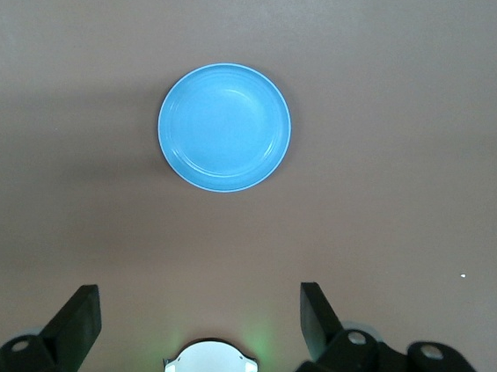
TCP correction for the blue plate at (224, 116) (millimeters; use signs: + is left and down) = [-16, -90]
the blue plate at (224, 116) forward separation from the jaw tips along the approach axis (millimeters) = 363
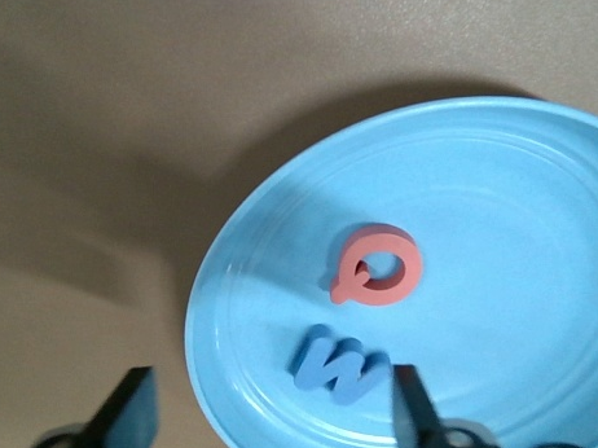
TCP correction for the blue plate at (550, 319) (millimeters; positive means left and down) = [-113, -4]
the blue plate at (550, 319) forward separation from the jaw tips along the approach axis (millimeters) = 43
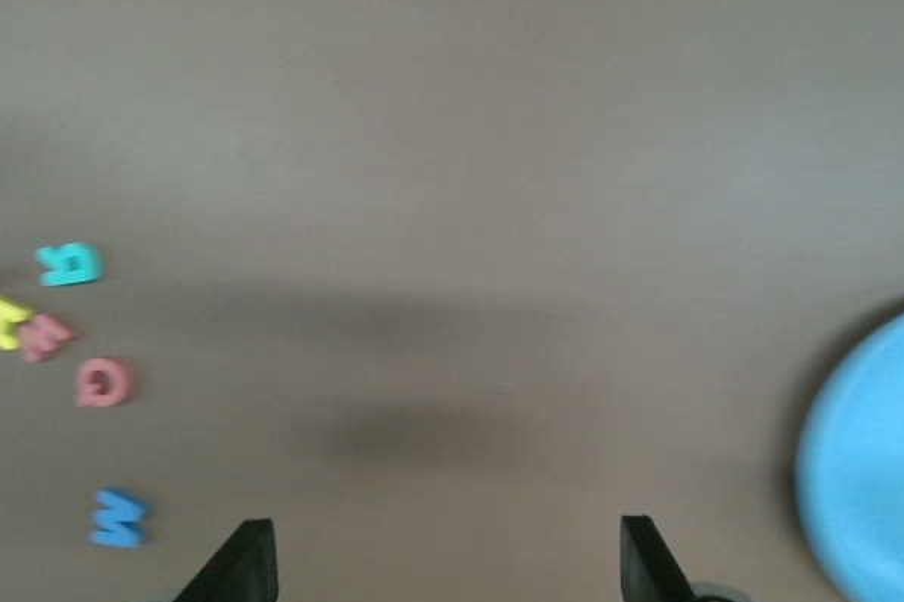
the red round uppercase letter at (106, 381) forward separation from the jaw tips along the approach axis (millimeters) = 219
